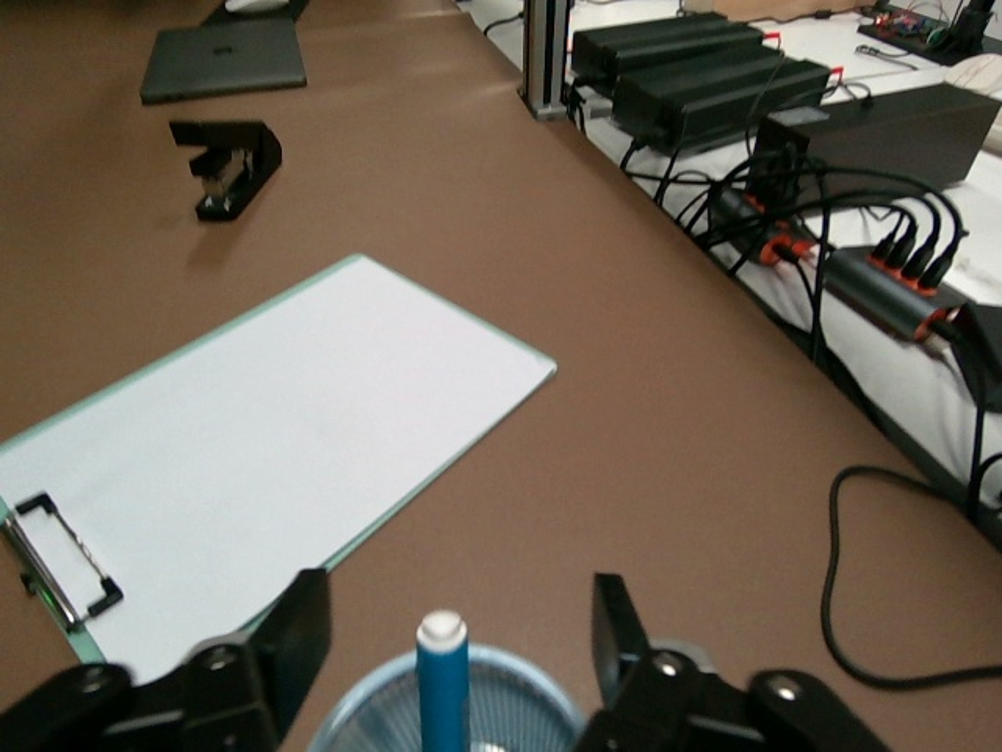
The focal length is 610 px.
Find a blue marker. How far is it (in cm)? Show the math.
Position in the image: (445, 688)
Edge pixels: (418, 680), (468, 680)
Size in the image = 468 − 418 = 50 px
True size ≈ 1.5 cm
Distance = focal length × true size ÷ size in the image = 610 × 1.5 ÷ 50 = 18.3 cm
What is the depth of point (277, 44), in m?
0.93
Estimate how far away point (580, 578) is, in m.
0.31
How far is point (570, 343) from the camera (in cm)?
44.7
